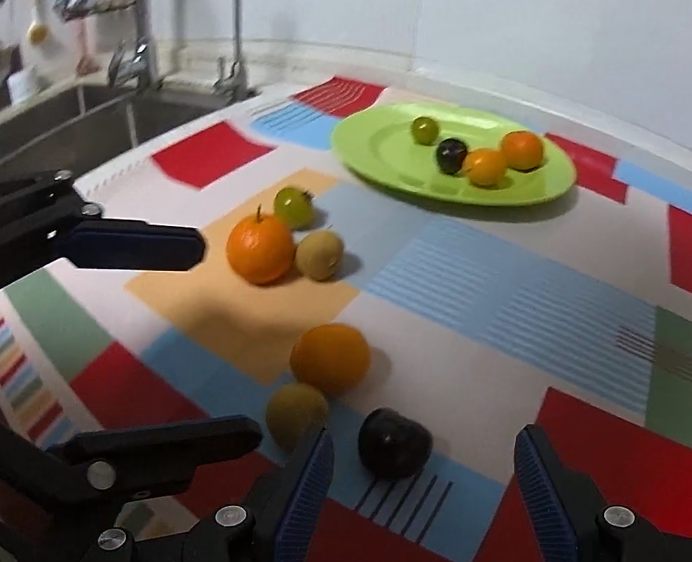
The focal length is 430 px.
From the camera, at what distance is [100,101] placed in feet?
2.33

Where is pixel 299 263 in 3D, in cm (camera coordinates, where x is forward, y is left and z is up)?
(23.4, 2.6, 1.0)

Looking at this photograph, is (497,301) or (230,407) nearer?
(230,407)

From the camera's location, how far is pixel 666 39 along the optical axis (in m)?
0.28

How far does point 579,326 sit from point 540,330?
0.088 ft

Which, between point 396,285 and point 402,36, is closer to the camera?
point 396,285

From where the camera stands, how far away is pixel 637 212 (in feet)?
1.06

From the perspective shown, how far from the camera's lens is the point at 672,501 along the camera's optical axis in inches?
5.07

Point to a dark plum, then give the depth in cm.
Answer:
(395, 442), 14.2 cm

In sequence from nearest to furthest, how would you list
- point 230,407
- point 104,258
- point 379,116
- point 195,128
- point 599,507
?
1. point 599,507
2. point 104,258
3. point 230,407
4. point 379,116
5. point 195,128

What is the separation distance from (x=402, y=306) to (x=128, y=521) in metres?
0.17

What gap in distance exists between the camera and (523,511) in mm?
138

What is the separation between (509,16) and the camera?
0.38 m

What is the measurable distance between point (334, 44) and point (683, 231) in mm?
489

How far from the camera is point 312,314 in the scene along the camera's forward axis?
0.22 meters

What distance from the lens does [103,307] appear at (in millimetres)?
228

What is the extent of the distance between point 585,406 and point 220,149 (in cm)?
36.3

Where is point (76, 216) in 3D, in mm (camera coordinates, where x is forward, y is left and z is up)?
(129, 98, 25)

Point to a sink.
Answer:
(71, 114)
